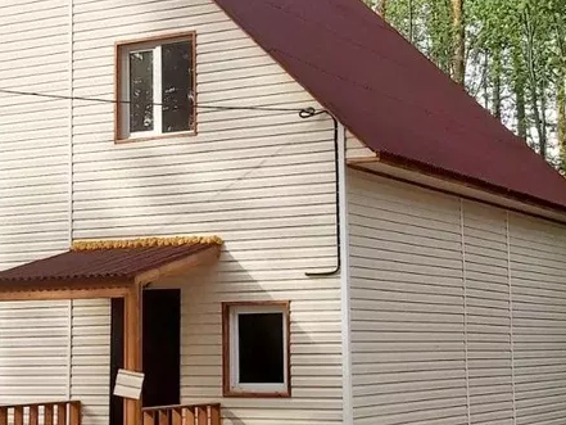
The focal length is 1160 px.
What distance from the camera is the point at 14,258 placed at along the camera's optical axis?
43.0 feet

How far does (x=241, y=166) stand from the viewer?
463 inches

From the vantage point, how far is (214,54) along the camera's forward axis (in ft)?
39.4

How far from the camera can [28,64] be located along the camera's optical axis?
13.3m

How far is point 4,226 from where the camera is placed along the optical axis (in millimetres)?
13265

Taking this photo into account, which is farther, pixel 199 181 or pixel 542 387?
pixel 542 387

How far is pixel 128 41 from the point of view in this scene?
498 inches

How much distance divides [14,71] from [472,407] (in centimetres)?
665

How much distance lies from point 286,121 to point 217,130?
0.82m

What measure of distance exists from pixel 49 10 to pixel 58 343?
375cm

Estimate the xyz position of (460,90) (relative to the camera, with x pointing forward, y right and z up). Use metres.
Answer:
(18.12, 2.79, 1.92)

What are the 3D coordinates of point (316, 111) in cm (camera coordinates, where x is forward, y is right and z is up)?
(1130, 33, 99)

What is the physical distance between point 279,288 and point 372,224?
1.19 m

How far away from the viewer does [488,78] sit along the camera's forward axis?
3126 centimetres

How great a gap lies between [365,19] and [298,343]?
7.31 m

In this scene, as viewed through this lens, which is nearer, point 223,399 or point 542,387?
point 223,399

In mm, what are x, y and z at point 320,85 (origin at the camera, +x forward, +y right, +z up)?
(11646, 375, 1278)

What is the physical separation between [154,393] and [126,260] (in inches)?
69.3

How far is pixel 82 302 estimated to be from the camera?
41.6ft

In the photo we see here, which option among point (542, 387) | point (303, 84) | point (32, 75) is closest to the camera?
point (303, 84)

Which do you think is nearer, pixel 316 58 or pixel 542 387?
pixel 316 58

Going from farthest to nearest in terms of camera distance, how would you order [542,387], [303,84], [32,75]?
[542,387]
[32,75]
[303,84]

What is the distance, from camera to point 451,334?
530 inches
